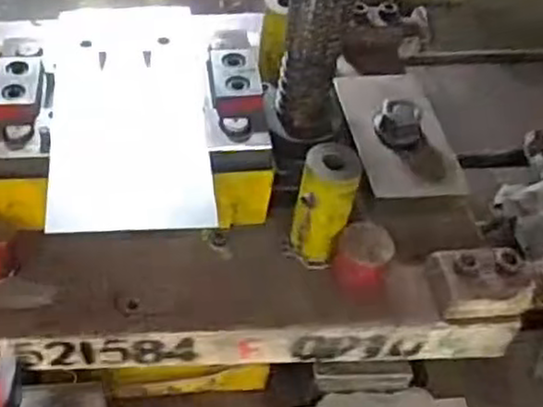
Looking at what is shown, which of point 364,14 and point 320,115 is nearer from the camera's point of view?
point 320,115

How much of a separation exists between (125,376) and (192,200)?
0.174 m

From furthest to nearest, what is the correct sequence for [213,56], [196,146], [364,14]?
[364,14], [213,56], [196,146]

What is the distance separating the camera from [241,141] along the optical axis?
558 mm

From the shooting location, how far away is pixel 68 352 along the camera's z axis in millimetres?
544

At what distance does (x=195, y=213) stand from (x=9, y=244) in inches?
6.10

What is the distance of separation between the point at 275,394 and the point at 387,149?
0.232 m

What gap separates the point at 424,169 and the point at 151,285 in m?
0.261

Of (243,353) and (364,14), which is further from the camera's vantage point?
(364,14)

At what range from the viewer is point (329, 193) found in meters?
0.548

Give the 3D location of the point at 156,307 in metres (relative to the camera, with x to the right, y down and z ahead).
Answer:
(-0.092, 0.080, 0.566)

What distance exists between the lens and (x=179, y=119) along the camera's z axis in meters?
0.569

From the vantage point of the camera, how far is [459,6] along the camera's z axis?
3.674ft

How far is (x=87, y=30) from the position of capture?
2.075 ft

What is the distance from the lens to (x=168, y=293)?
57.3 centimetres

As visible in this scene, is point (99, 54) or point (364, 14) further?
point (364, 14)

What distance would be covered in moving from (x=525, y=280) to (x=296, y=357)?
172 millimetres

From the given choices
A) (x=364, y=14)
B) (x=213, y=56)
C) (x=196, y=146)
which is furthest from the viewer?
(x=364, y=14)

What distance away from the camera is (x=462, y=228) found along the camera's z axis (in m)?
0.650

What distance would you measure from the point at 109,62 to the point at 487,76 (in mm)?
625

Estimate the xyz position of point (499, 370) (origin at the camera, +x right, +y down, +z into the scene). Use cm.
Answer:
(19.3, 14.3, 71.5)

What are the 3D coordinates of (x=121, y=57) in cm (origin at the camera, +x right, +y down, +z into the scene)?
(-13.1, -12.7, 60.5)

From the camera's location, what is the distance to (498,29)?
3.665 feet
